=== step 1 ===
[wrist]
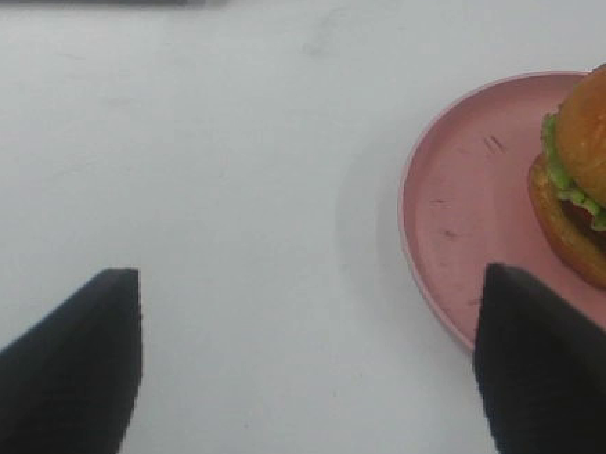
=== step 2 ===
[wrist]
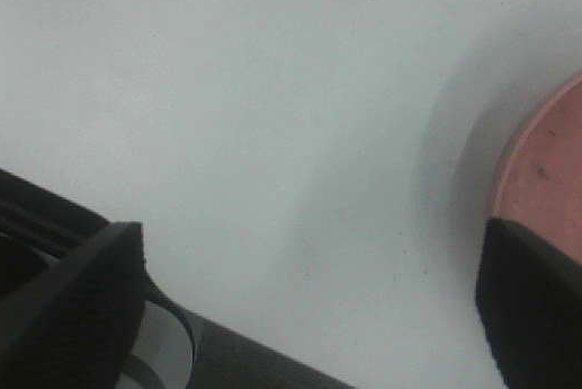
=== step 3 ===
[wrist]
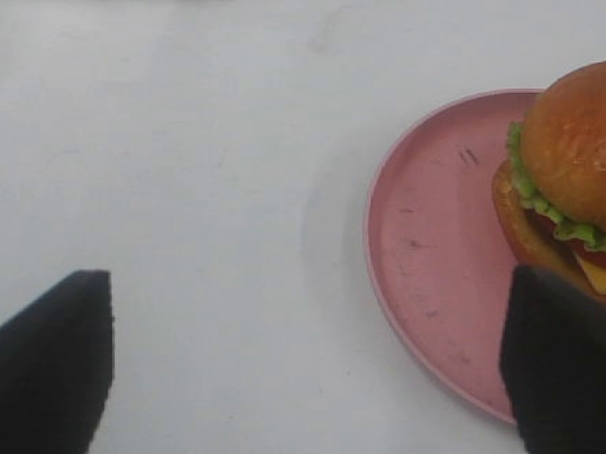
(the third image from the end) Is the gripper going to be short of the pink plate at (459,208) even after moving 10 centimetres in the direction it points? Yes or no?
yes

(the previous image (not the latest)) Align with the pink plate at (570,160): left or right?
right

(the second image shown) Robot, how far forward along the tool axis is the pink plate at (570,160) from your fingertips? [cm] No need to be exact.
16

